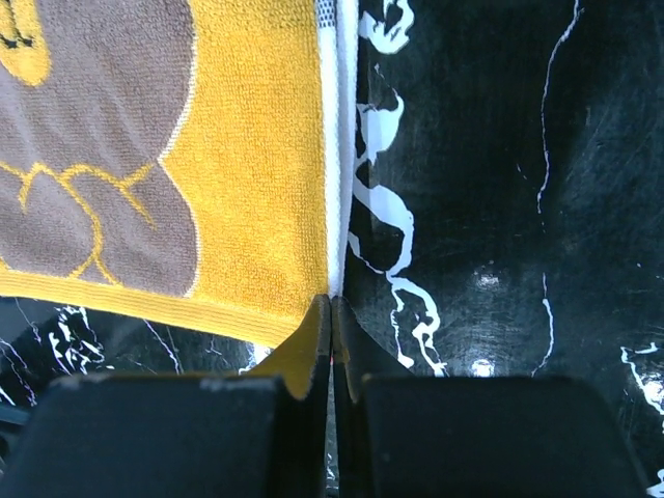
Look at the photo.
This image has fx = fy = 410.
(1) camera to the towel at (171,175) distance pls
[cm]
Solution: 15.9 cm.
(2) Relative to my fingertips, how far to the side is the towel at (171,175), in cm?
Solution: Left: 6.3 cm.
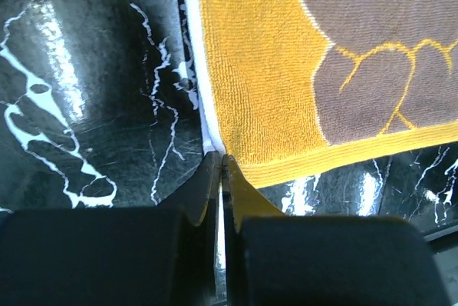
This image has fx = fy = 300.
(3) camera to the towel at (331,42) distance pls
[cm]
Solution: 15.2 cm.
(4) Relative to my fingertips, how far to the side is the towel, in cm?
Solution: Right: 5.5 cm.
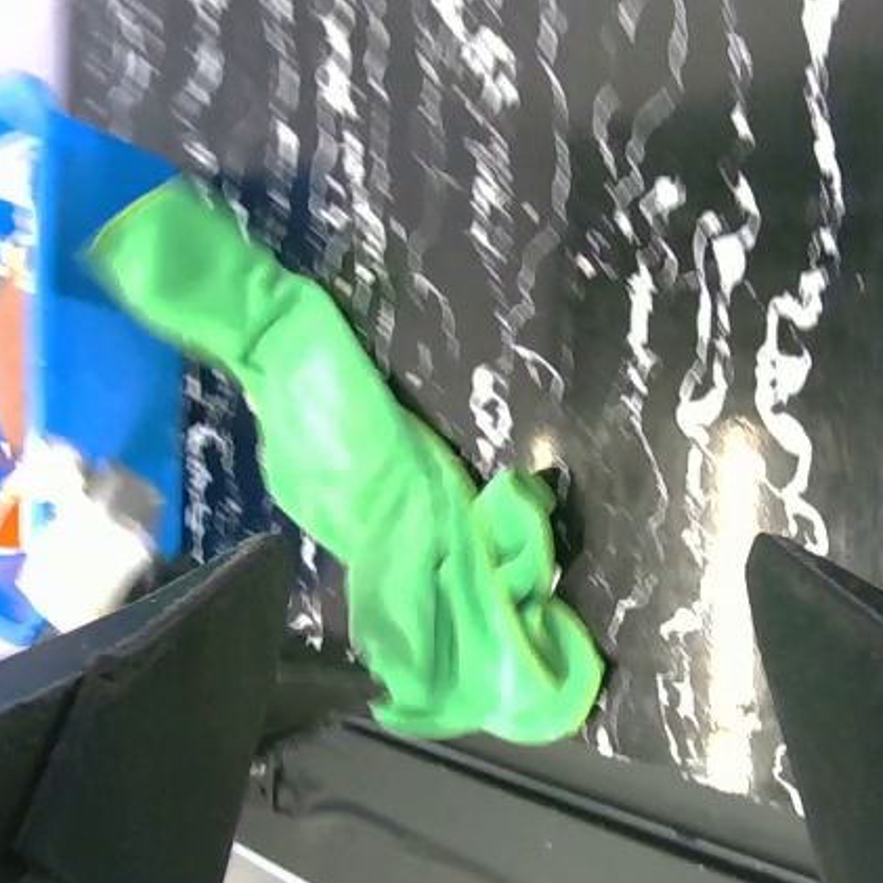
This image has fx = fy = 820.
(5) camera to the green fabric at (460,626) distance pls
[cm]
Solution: 42.9 cm.
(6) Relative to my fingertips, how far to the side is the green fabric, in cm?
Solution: Left: 3.2 cm.
